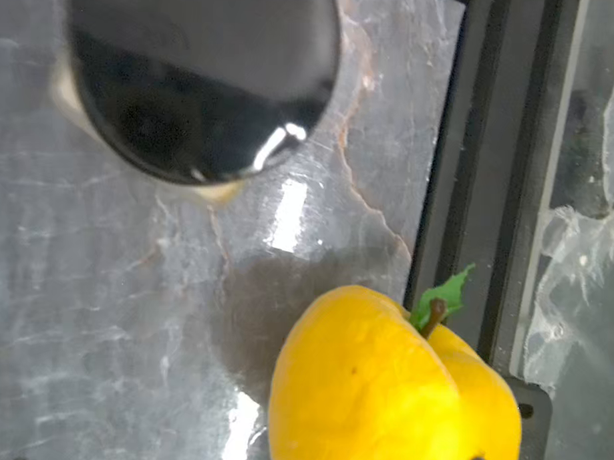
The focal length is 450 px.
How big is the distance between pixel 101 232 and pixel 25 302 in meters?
0.034

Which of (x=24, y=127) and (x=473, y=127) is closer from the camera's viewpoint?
(x=24, y=127)

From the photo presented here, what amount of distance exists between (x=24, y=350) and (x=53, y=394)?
0.73 inches

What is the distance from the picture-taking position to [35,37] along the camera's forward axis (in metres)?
0.140

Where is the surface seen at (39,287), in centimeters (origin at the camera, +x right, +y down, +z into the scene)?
(-9.6, 1.9, 15.3)

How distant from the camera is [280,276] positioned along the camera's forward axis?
188 mm

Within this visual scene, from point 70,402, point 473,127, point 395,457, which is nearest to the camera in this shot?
point 395,457

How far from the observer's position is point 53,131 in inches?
5.79

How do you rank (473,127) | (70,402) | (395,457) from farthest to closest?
(473,127)
(70,402)
(395,457)

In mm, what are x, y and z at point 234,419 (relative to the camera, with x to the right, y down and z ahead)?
(-30, 69, 188)

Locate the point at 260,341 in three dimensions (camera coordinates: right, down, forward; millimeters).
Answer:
(-20, 41, 188)

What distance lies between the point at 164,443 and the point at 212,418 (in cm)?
2.0

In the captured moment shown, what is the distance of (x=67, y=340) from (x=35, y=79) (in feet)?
0.290

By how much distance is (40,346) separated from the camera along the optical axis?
15.6 cm

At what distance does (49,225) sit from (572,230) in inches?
9.05

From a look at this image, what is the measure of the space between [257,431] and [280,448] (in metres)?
0.052

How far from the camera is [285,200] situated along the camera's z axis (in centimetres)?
18.4

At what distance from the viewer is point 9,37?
137 millimetres

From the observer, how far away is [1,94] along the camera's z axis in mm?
139

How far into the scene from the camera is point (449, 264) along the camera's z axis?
0.217 meters

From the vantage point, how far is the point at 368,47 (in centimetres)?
18.9

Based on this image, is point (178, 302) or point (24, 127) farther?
point (178, 302)

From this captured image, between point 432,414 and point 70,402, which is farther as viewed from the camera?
point 70,402
